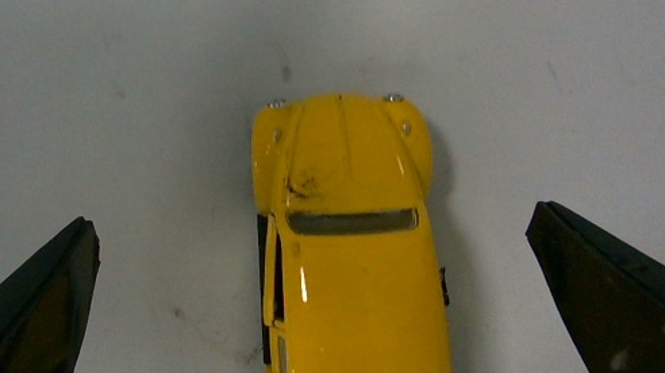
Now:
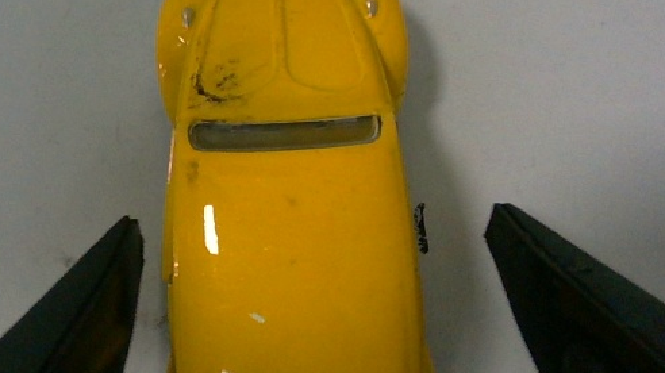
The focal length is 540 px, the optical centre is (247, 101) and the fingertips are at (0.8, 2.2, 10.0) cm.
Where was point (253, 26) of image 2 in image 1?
[325, 143]
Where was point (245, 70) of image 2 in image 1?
[321, 175]
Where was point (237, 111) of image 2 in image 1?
[317, 205]
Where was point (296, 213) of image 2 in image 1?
[367, 278]
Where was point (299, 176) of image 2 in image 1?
[367, 252]
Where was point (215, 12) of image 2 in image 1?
[297, 132]
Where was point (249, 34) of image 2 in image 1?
[322, 149]
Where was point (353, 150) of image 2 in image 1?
[401, 235]
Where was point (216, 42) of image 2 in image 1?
[300, 154]
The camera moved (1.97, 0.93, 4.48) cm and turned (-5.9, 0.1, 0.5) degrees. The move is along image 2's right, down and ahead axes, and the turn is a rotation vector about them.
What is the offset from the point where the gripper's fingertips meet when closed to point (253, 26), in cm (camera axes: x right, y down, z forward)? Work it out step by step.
Match in image 1: (325, 143)
Lens distortion: small
Without the rotation = (325, 143) rotated by (5.9, -0.1, -0.5) degrees = (324, 87)
Disparity in x = 324 - 253 = 71 px
Pixels from centre = 324 - 247 = 77 px
Depth = (focal length * move right - pixels from centre * move ahead) / disparity = (540 * 1.97 - 77 * 4.48) / 71 = (1063.8 - 344.96) / 71 = 718.84 / 71 = 10.1 cm
Right of the camera = (x - centre x) * depth / focal length = (253 - 247) * 10.1 / 540 = 0.1 cm
Down from the camera = (y - centre y) * depth / focal length = (26 - 101) * 10.1 / 540 = -1.4 cm
Offset = (right, down, depth) - fingertips = (0.1, -1.4, 10.1) - (0.8, 2.2, 10.0) = (-0.7, -3.6, 0.1) cm
Between the fingers? no
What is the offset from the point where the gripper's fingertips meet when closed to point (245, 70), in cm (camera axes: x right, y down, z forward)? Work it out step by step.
Match in image 1: (321, 175)
Lens distortion: small
Without the rotation = (321, 175) rotated by (5.9, -0.1, -0.5) degrees = (320, 118)
Disparity in x = 320 - 245 = 75 px
Pixels from centre = 320 - 247 = 73 px
Depth = (focal length * move right - pixels from centre * move ahead) / disparity = (540 * 1.97 - 73 * 4.48) / 75 = (1063.8 - 327.04) / 75 = 736.76 / 75 = 9.8 cm
Right of the camera = (x - centre x) * depth / focal length = (245 - 247) * 9.8 / 540 = 0.0 cm
Down from the camera = (y - centre y) * depth / focal length = (70 - 101) * 9.8 / 540 = -0.6 cm
Offset = (right, down, depth) - fingertips = (0.0, -0.6, 9.8) - (0.8, 2.2, 10.0) = (-0.8, -2.8, -0.2) cm
Between the fingers? no
